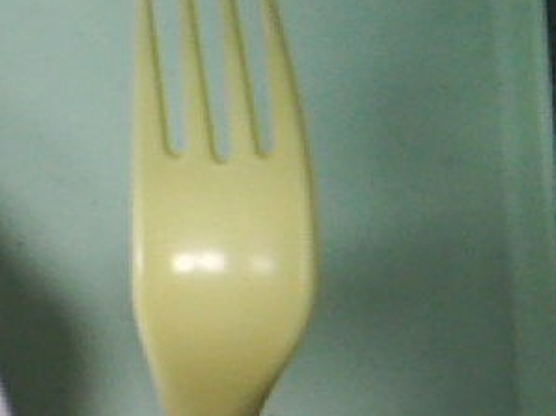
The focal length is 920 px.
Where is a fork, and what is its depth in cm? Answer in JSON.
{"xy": [224, 243], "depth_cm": 11.5}
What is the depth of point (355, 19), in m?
0.225
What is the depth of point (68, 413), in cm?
22.7
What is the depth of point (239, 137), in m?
0.119
